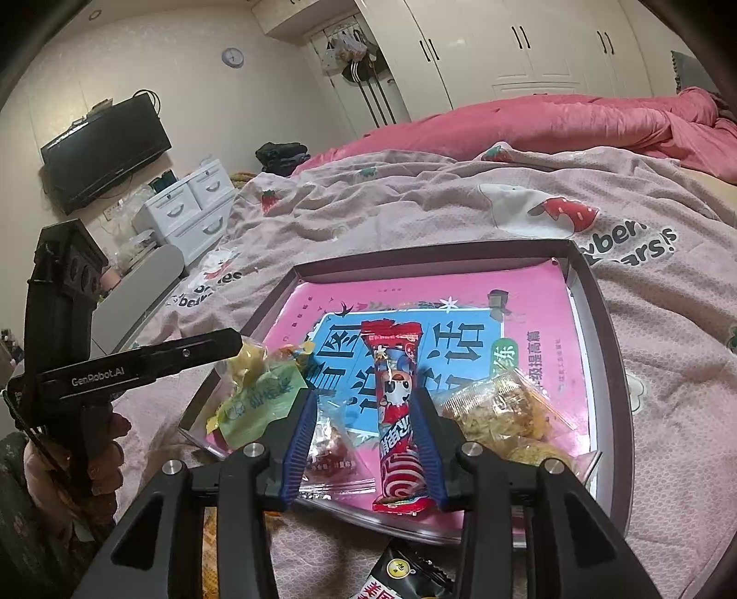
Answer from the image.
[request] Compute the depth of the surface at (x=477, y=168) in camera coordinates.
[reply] Approximately 39.9 cm
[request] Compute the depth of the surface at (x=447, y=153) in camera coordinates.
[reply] Approximately 50.3 cm
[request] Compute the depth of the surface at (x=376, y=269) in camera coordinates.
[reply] Approximately 29.3 cm
